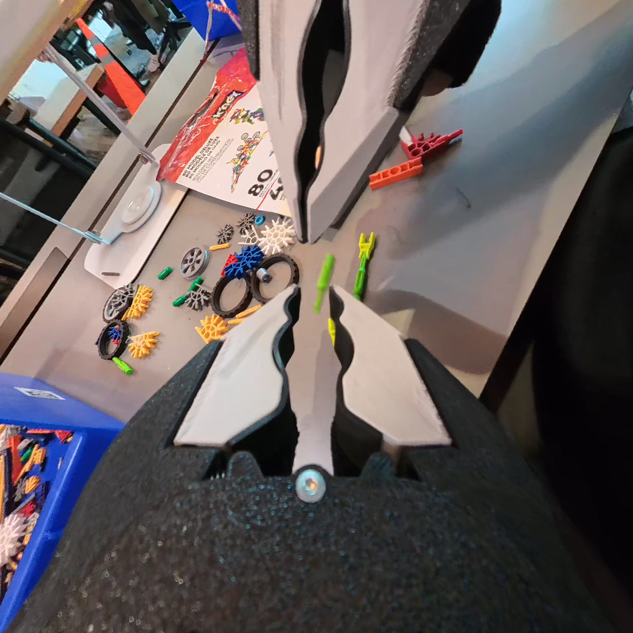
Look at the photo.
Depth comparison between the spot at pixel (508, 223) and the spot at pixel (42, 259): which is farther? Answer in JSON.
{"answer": "spot at pixel (42, 259)"}

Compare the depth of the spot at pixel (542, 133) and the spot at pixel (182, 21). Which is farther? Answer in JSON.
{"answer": "spot at pixel (182, 21)"}

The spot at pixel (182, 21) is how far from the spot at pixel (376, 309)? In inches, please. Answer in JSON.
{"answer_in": 177.9}

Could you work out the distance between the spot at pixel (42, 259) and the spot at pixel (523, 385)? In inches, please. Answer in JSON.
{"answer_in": 29.1}

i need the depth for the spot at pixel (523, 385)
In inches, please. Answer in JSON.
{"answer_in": 5.3}

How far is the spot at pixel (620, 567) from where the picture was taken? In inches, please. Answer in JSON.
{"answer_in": 4.9}

